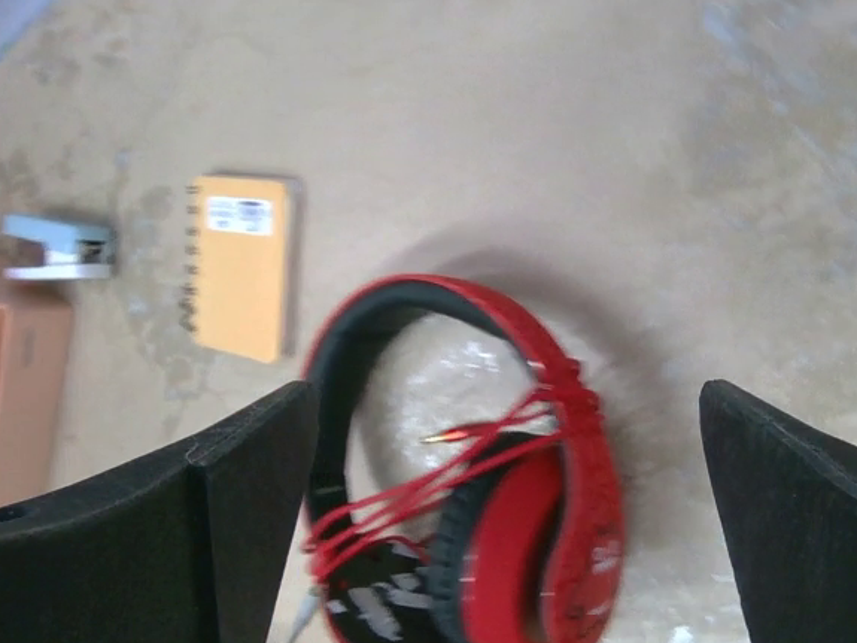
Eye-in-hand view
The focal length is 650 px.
With a depth crop keeping only points farther than some threshold, which of the yellow spiral notebook or the red headset could be kept while the other is removed?
Answer: the yellow spiral notebook
Taking x as the pixel column, increasing rightward, which object would argmax over x return: the red headset or the yellow spiral notebook?
Answer: the red headset
Answer false or true: in the wrist camera view, the gripper is to the left of the yellow spiral notebook.
Answer: false
